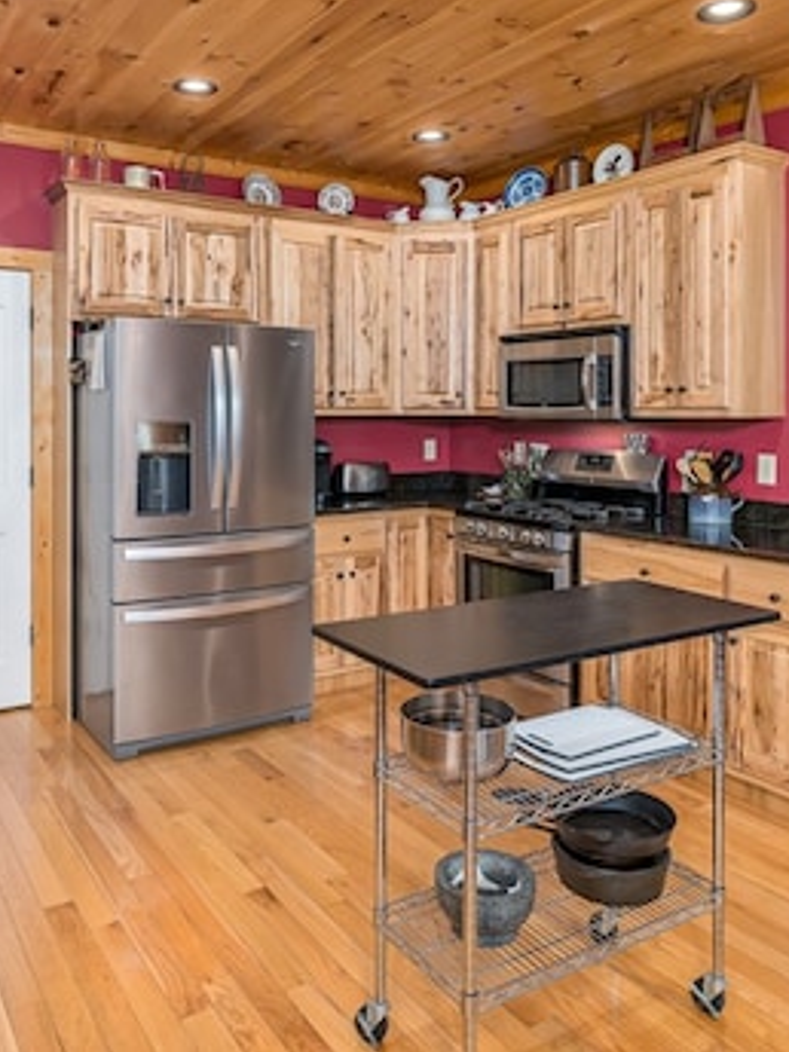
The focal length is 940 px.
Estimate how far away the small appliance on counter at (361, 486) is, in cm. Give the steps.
Endpoints: (331, 481), (392, 481)
Physical size ≈ 31.7 cm
Size in pixels = 392 − 331 = 61 px
Distance = focal length × physical size ÷ size in pixels = 940 × 31.7 ÷ 61 = 488.5 cm
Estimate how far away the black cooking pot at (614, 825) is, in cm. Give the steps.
Endpoints: (560, 847), (675, 811)
Physical size ≈ 28.1 cm
Size in pixels = √((675 − 560)² + (847 − 811)²) = 121 px
Distance = focal length × physical size ÷ size in pixels = 940 × 28.1 ÷ 121 = 218.3 cm
